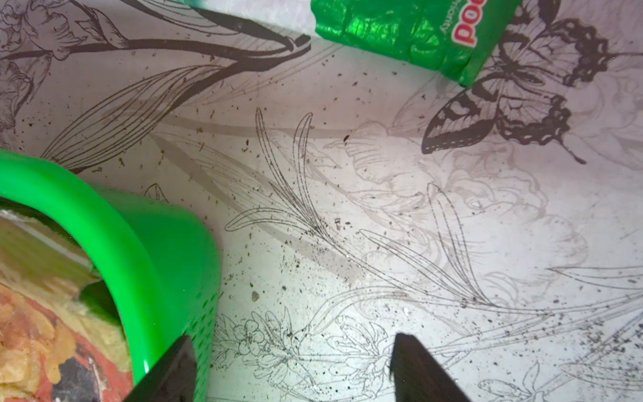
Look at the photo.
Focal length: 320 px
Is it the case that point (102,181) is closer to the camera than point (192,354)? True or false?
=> false
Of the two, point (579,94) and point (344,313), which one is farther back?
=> point (344,313)
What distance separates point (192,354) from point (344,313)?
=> 0.107 m
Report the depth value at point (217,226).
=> 0.198 m
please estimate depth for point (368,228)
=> 0.177 m
